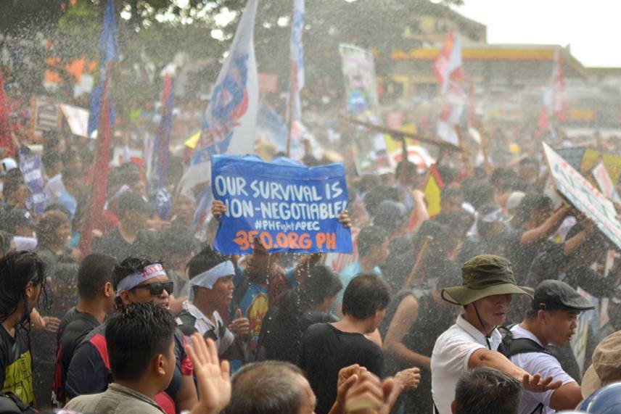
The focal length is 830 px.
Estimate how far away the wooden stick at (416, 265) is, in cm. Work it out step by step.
Opposite edges: (430, 235), (407, 288)
Physical size ~ 40.3 cm
Apparent size = sqrt((430 - 407)**2 + (288 - 235)**2) = 58 px
Depth = focal length * physical size / apparent size = 830 * 40.3 / 58 = 576.7 cm
